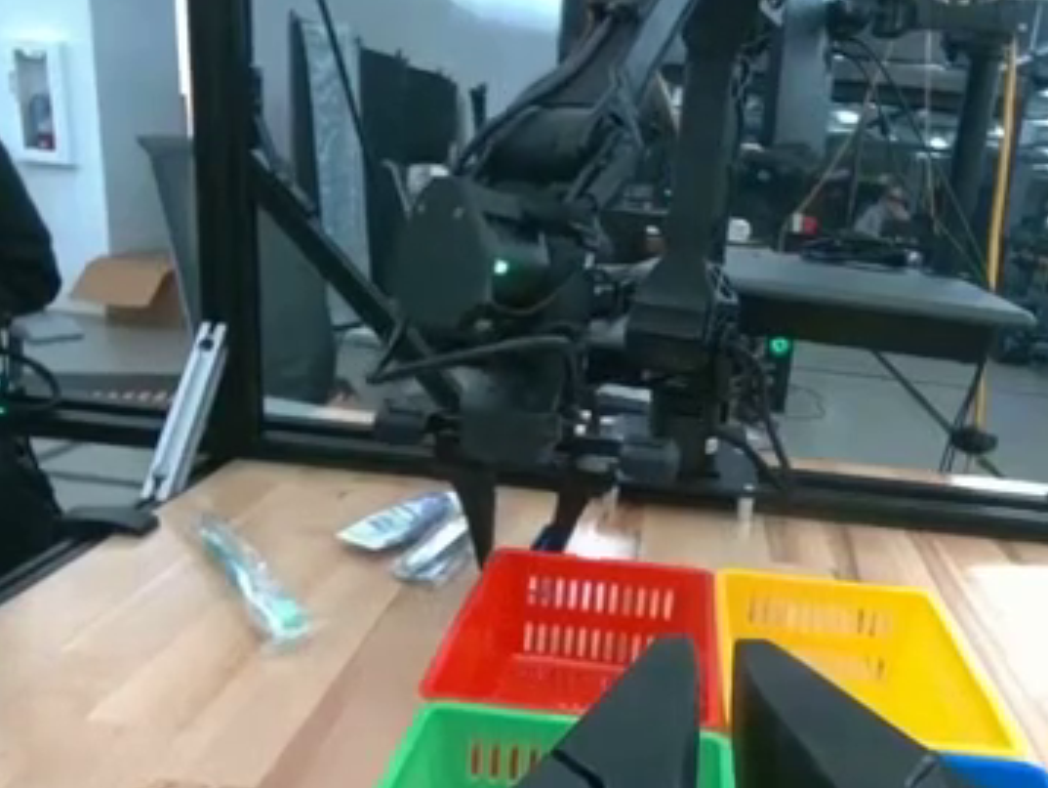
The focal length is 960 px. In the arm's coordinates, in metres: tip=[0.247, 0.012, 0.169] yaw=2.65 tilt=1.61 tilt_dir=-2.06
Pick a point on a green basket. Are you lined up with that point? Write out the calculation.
Green basket: at (475, 748)
Spot straight below the gripper: below the image
Offset right in the image ≈ -0.058 m
Offset up in the image ≈ 0.201 m
Image right, in the arm's axes = (cos(yaw), sin(yaw)) = (cos(2.65), sin(2.65)) = (-0.882, 0.472)
Image up, in the arm's axes = (-sin(yaw), cos(yaw)) = (-0.472, -0.882)
Move = offset right × image right + offset up × image up = -0.058 × (-0.882, 0.472) + 0.201 × (-0.472, -0.882) = (-0.044, -0.205) m
Goal = tip + move = (0.247, 0.012) + (-0.044, -0.205) = (0.203, -0.193) m
Length of the move = √((-0.044)² + (-0.205)²) = 0.210 m
Lined up (within 0.02 m)? 0.210 ≥ 0.02, so no
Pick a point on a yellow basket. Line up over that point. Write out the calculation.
Yellow basket: at (870, 634)
Spot straight below the gripper: below the image
Offset right in the image ≈ 0.122 m
Offset up in the image ≈ 0.347 m
Image right, in the arm's axes = (cos(yaw), sin(yaw)) = (cos(2.65), sin(2.65)) = (-0.882, 0.472)
Image up, in the arm's axes = (-sin(yaw), cos(yaw)) = (-0.472, -0.882)
Move = offset right × image right + offset up × image up = 0.122 × (-0.882, 0.472) + 0.347 × (-0.472, -0.882) = (-0.271, -0.248) m
Goal = tip + move = (0.247, 0.012) + (-0.271, -0.248) = (-0.024, -0.236) m
Length of the move = √((-0.271)² + (-0.248)²) = 0.367 m
Lined up before the move (within 0.02 m)? 0.367 ≥ 0.02, so no
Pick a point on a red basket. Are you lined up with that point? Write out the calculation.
Red basket: at (566, 616)
Spot straight below the gripper: below the image
Offset right in the image ≈ -0.035 m
Offset up in the image ≈ 0.350 m
Image right, in the arm's axes = (cos(yaw), sin(yaw)) = (cos(2.65), sin(2.65)) = (-0.882, 0.472)
Image up, in the arm's axes = (-sin(yaw), cos(yaw)) = (-0.472, -0.882)
Move = offset right × image right + offset up × image up = -0.035 × (-0.882, 0.472) + 0.350 × (-0.472, -0.882) = (-0.134, -0.325) m
Goal = tip + move = (0.247, 0.012) + (-0.134, -0.325) = (0.113, -0.313) m
Length of the move = √((-0.134)² + (-0.325)²) = 0.352 m
Lined up (within 0.02 m)? 0.352 ≥ 0.02, so no
